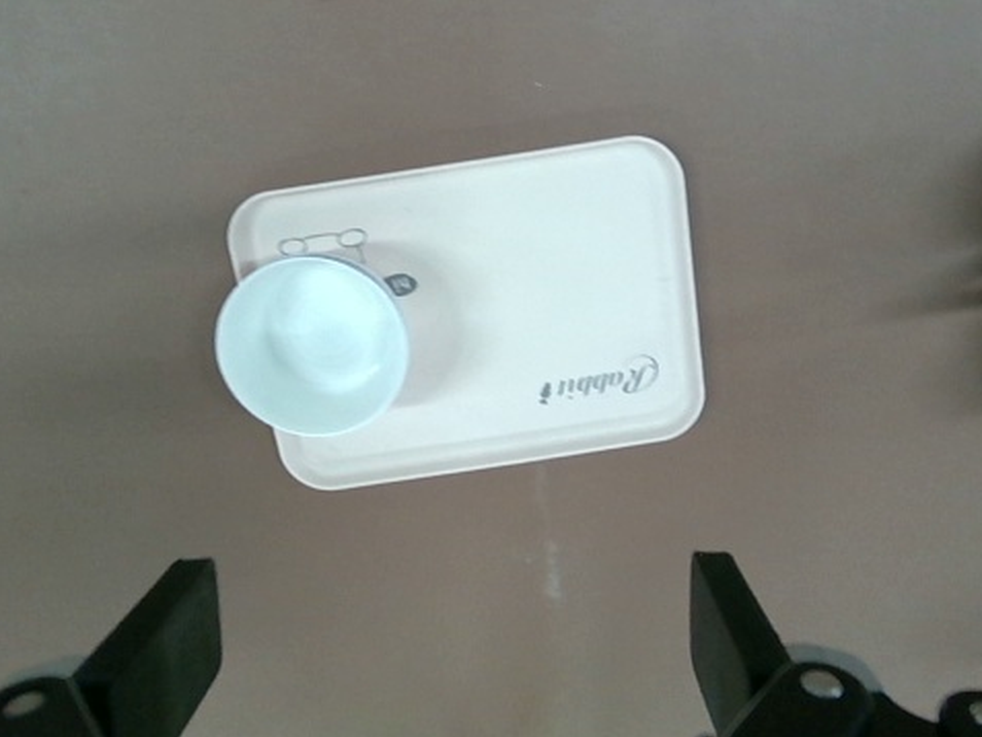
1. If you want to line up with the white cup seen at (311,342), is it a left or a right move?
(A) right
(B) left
B
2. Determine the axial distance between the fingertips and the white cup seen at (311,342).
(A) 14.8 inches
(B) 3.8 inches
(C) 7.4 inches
A
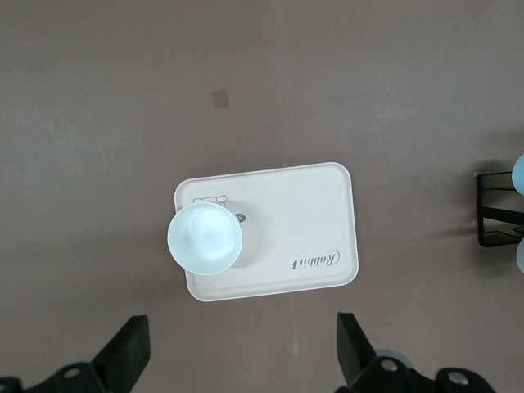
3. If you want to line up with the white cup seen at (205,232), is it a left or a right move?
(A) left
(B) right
A
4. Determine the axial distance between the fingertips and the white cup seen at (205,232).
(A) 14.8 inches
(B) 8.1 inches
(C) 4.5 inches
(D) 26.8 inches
A
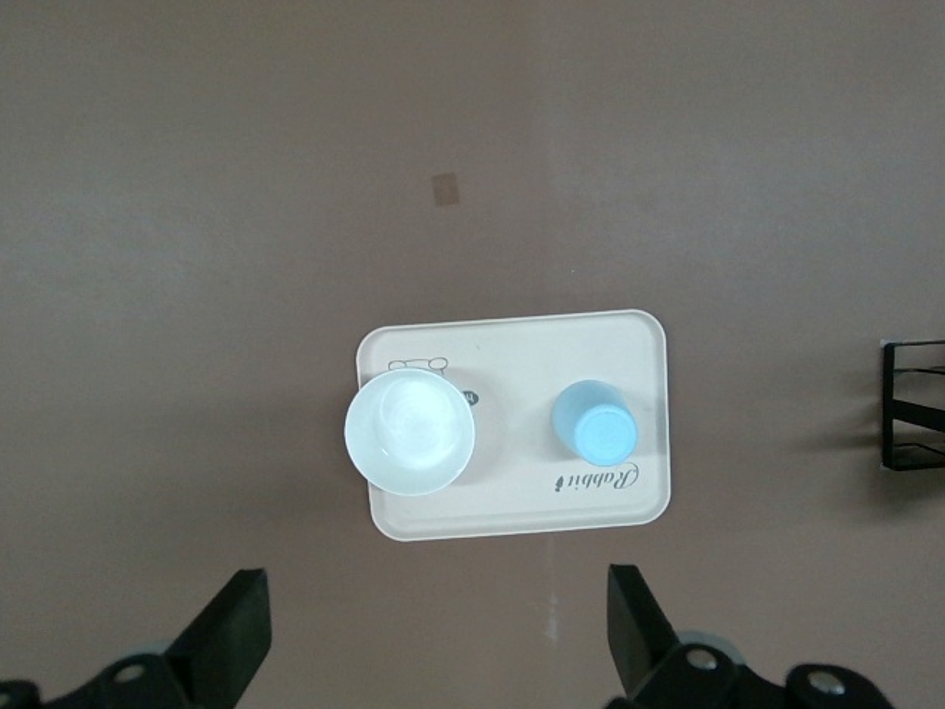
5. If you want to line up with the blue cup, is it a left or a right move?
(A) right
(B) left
A
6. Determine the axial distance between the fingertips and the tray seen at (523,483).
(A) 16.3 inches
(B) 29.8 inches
A
